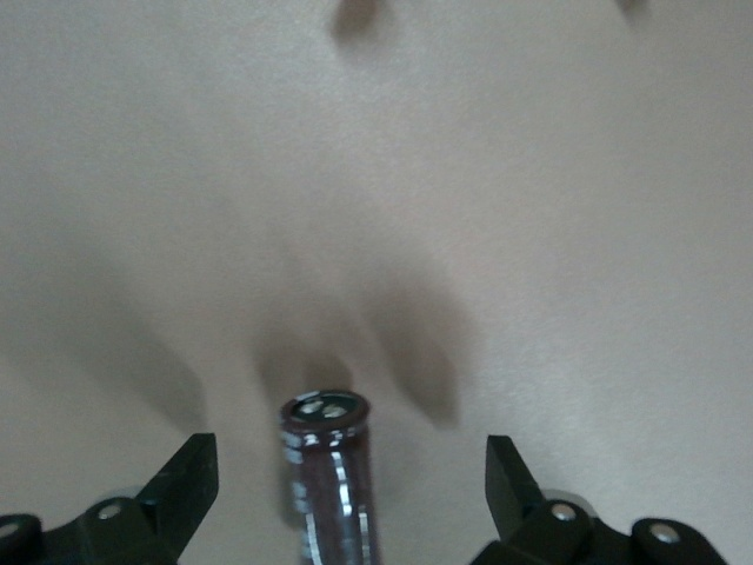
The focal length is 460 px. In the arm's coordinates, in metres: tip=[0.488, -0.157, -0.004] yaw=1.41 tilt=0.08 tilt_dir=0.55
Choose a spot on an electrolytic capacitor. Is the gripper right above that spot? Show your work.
Electrolytic capacitor: at (331, 472)
Where the gripper would land: (351, 460)
Error right in the picture ≈ -0.006 m
Error up in the picture ≈ 0.009 m, ignoring height (the point only appears below the landing spot because of the viewpoint)
Picture right, in the arm's axes = (cos(yaw), sin(yaw)) = (cos(1.41), sin(1.41)) = (0.160, 0.987)
Picture up, in the arm's axes = (-sin(yaw), cos(yaw)) = (-0.987, 0.160)
Move = error right × picture right + error up × picture up = -0.006 × (0.160, 0.987) + 0.009 × (-0.987, 0.160) = (-0.010, -0.004) m
New position = tip + move = (0.488, -0.157) + (-0.010, -0.004) = (0.478, -0.161) m
Length of the move = √((-0.010)² + (-0.004)²) = 0.011 m
Lined up (within 0.02 m)? 0.011 < 0.02, so yes
